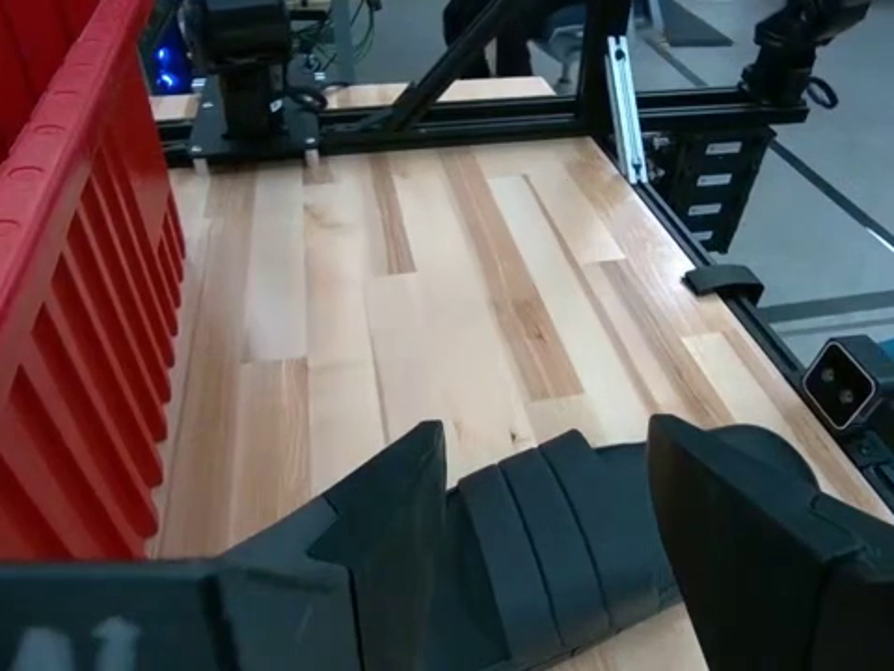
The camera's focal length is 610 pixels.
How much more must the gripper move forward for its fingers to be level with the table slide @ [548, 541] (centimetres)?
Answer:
13.1
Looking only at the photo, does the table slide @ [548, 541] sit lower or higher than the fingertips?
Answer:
lower
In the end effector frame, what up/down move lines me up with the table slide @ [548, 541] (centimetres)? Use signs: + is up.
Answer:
-12.5
